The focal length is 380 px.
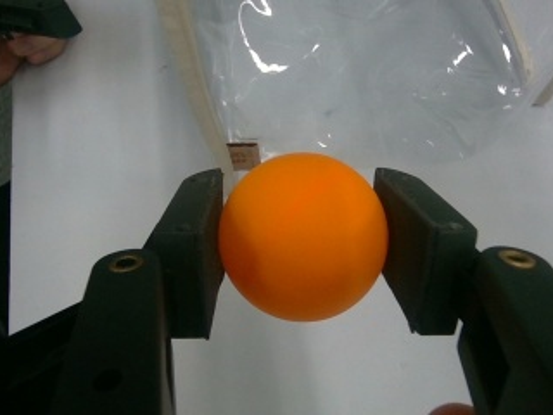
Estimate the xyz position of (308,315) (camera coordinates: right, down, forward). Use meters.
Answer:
(0.008, 0.026, 0.092)

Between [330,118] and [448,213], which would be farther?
[330,118]

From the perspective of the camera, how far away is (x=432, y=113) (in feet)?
0.880

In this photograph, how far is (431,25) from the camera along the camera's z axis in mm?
289

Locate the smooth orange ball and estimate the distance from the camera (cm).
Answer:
(303, 234), 8.6 cm

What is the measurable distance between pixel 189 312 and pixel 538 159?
26.4cm

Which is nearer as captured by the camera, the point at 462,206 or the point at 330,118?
the point at 462,206

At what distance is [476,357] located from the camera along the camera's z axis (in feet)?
0.234

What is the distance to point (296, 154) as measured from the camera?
0.102m

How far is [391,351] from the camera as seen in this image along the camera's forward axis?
226 mm

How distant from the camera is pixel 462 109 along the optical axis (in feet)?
0.875

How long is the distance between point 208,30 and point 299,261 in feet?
0.954

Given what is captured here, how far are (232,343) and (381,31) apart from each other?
0.834 ft

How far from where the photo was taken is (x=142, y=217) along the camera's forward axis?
0.268 metres

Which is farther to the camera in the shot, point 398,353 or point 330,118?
point 330,118

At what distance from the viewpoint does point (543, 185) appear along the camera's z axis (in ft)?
0.807

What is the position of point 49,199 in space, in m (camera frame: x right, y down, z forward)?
(-0.171, -0.006, 0.280)
